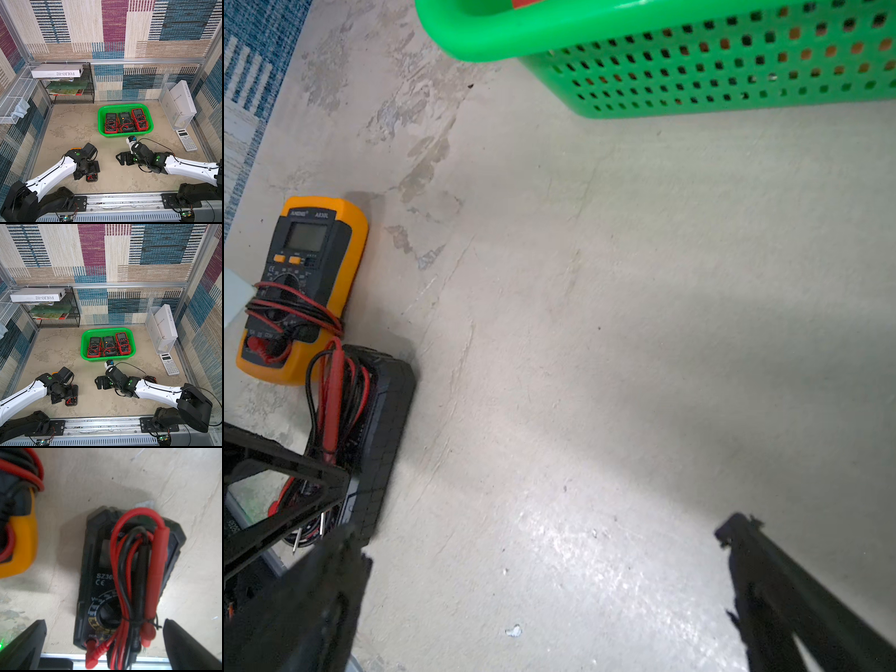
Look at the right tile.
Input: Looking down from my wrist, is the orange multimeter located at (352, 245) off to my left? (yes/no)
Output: Yes.
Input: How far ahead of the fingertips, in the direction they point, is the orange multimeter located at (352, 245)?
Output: Roughly 24.0 cm.
